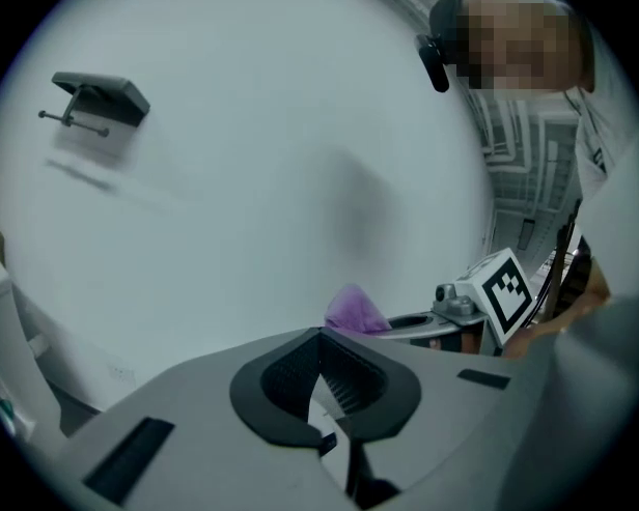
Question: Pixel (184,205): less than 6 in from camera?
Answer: No.

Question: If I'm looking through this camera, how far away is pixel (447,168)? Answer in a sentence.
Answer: Looking through the camera, pixel (447,168) is about 22 in away.

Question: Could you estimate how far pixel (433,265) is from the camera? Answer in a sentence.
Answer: Along the camera's viewing axis, pixel (433,265) is 25 in out.

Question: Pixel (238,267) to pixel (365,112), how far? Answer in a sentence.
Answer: The segment joining pixel (238,267) and pixel (365,112) has a length of 20 in.

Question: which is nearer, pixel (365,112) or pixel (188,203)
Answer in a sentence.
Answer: Between pixel (365,112) and pixel (188,203), the lens is nearest to pixel (188,203).

